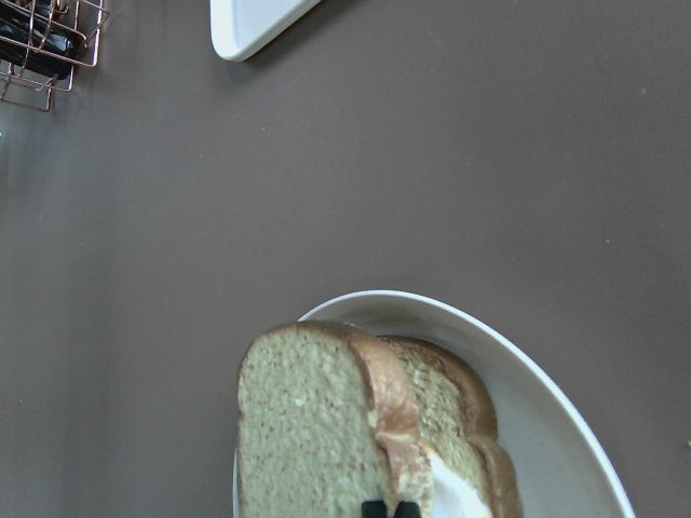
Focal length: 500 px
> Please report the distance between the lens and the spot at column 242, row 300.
0.327 m
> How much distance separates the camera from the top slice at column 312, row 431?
0.148 m
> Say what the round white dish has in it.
Slices of bread with a white filling between them are in the dish.
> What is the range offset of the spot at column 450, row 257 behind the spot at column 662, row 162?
0.054 m
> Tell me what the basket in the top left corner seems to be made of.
It seems to be made of copper-coloured metal wire.
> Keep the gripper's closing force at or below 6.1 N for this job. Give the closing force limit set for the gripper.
6.1 N
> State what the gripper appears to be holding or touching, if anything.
The dark tips at the bottom edge appear to be touching the upper slice of bread.
